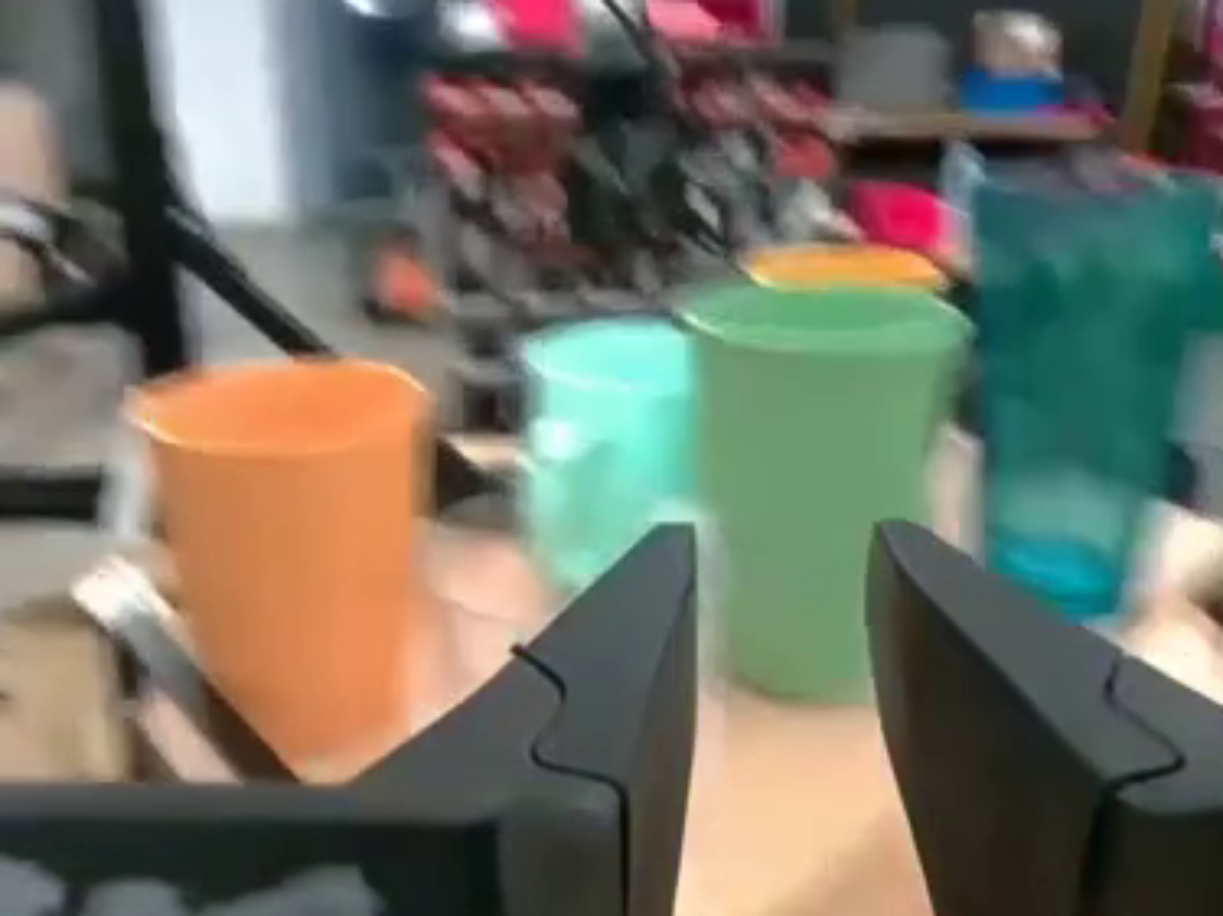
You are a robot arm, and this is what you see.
In pixel coordinates, is x of the orange cup near column 256, row 461 minus x of the teal cup near column 582, row 480 negative or positive? Answer: negative
With the camera turned upside down around its lens axis, which side of the green cup near column 826, row 363 would the teal cup near column 582, row 480 be on, right or left? Answer: right
If the green cup near column 826, row 363 stays put and the orange cup near column 256, row 461 is nudged so they touch, which way is the orange cup near column 256, row 461 nudged, right or left, as the camera sees it? Answer: right
